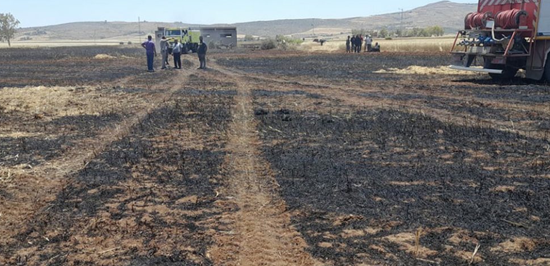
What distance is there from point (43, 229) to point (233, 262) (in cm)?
197

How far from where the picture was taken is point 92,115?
1022 cm

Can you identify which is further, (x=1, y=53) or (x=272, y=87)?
(x=1, y=53)

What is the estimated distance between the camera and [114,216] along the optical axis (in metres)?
4.75

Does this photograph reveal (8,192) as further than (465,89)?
No

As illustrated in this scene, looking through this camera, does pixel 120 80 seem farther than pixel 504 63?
Yes

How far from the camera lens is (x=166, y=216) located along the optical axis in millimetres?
4747

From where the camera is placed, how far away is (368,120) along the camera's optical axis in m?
9.24

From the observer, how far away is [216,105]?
1133cm

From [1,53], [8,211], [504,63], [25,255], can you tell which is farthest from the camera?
[1,53]

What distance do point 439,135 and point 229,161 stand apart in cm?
366

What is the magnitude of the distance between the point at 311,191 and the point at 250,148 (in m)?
2.17

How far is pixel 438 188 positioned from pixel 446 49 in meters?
33.5

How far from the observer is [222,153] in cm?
708

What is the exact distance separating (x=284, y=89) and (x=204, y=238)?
10.5 m

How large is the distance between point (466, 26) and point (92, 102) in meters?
11.9

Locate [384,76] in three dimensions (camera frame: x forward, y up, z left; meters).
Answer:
(17.85, 2.15, -4.20)

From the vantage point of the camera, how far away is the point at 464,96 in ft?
40.3

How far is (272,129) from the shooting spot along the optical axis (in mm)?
8579

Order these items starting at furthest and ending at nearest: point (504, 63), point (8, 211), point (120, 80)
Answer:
point (120, 80), point (504, 63), point (8, 211)

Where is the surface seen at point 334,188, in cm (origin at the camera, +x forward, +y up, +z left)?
(548, -65, -70)

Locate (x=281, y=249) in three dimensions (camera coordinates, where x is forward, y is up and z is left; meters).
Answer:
(4.07, -1.02, -0.06)

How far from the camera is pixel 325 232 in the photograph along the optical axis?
437cm
